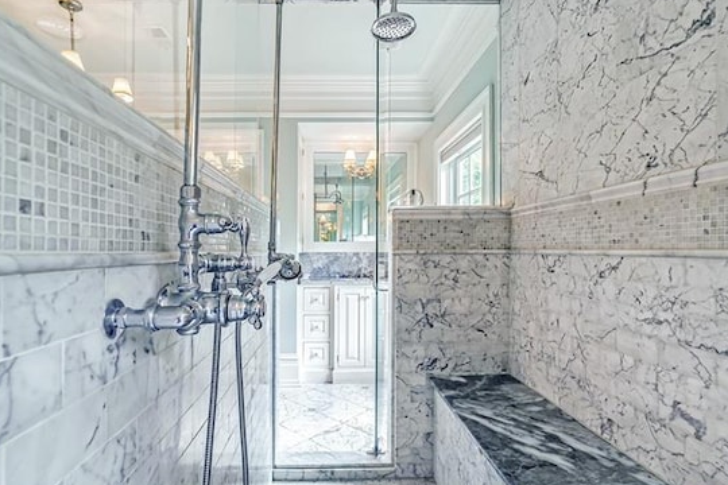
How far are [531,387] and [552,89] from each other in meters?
1.19

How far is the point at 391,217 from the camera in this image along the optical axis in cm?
195

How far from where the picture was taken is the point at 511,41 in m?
1.90

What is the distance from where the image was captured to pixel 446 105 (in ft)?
9.35

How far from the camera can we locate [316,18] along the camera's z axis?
97.0 inches

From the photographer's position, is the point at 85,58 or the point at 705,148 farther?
the point at 705,148

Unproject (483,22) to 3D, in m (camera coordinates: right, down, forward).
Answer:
(0.64, -1.19, 2.21)

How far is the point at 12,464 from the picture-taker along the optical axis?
1.35ft

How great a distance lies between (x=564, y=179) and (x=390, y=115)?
1.71 metres

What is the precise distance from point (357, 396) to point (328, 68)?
2478 millimetres

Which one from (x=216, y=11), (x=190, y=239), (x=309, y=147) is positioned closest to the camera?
(x=190, y=239)

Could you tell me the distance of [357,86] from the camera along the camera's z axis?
3.26m

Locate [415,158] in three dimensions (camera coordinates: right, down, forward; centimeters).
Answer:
(39, -64, 310)

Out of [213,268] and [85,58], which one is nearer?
[85,58]

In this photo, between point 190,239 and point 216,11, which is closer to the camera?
point 190,239

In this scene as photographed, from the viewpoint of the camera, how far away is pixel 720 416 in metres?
0.85

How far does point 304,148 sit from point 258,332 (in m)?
2.30

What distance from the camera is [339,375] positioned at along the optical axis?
318 cm

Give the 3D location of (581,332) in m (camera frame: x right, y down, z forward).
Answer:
(0.72, 0.30, 1.34)

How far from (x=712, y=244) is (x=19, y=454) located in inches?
48.6

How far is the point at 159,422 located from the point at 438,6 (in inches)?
93.1

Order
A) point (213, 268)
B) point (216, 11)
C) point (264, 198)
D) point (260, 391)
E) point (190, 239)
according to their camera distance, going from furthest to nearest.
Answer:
point (264, 198) → point (260, 391) → point (216, 11) → point (213, 268) → point (190, 239)

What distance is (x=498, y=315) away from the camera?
1885mm
